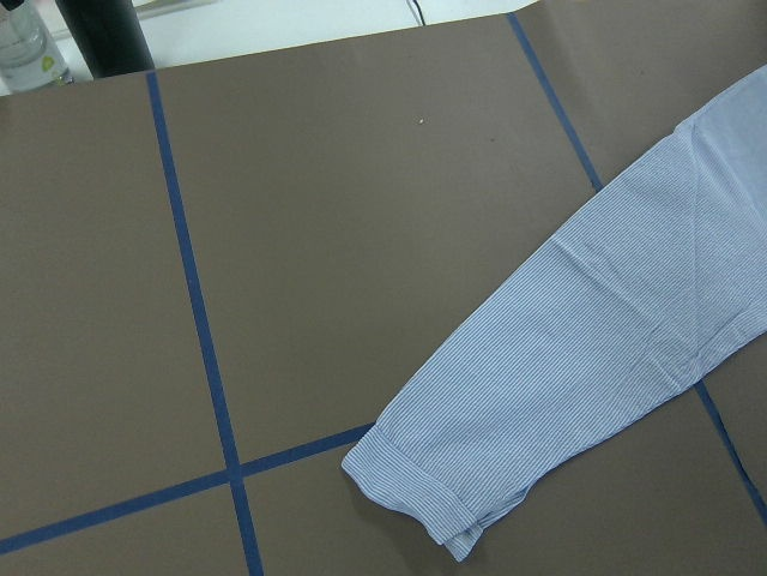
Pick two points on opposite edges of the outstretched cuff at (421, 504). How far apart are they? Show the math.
Physical size ≈ 11.4 cm
Opposite edges: (355, 447), (471, 547)
Apparent size = √((471 - 355)² + (547 - 447)²) = 153 px
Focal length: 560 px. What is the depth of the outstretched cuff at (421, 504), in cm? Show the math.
Depth = focal length × physical size / apparent size = 560 × 11.4 / 153 = 41.7 cm
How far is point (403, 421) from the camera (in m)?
0.455
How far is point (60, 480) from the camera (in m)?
0.411
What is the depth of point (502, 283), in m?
0.510
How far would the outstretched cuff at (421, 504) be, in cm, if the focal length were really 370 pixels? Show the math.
Depth = focal length × physical size / apparent size = 370 × 11.4 / 153 = 27.6 cm
